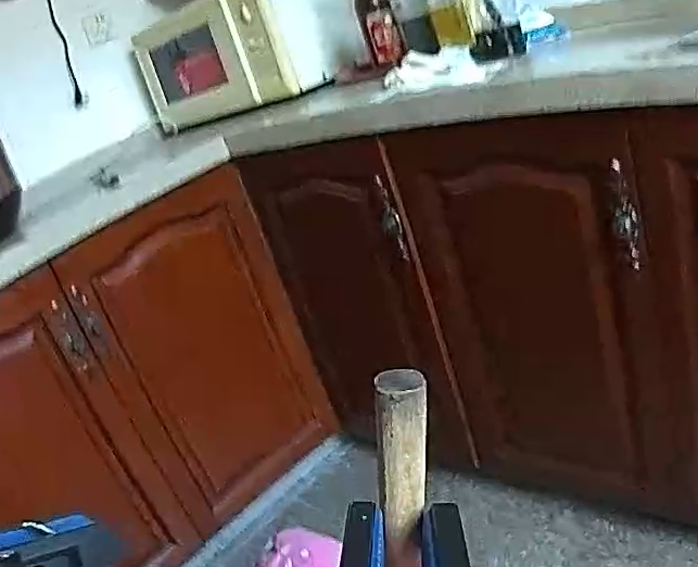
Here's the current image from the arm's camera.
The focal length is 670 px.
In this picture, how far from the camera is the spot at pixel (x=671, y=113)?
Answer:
about 70.5 centimetres
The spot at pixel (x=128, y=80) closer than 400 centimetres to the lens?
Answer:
yep
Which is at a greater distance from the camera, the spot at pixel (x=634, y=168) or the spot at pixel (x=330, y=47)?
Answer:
the spot at pixel (x=330, y=47)
